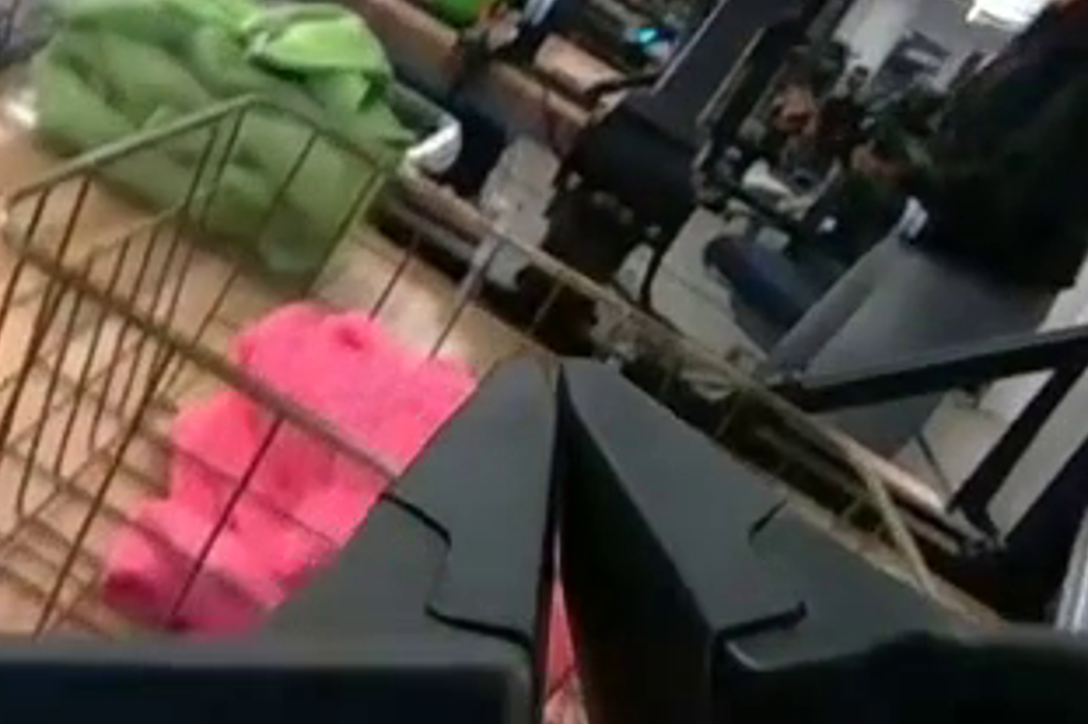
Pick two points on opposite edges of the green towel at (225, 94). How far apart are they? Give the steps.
Physical size ≈ 19.9 cm
Edge pixels: (57, 2), (376, 177)
Size in pixels = √((376 − 57)² + (177 − 2)²) = 364 px
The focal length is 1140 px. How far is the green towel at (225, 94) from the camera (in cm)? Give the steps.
Distance = focal length × physical size / size in pixels = 1140 × 19.9 / 364 = 62.3 cm
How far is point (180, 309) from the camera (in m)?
0.534
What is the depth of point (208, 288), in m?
0.572
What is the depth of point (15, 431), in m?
0.390
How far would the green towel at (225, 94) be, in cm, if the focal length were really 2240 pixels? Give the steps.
Distance = focal length × physical size / size in pixels = 2240 × 19.9 / 364 = 122.5 cm
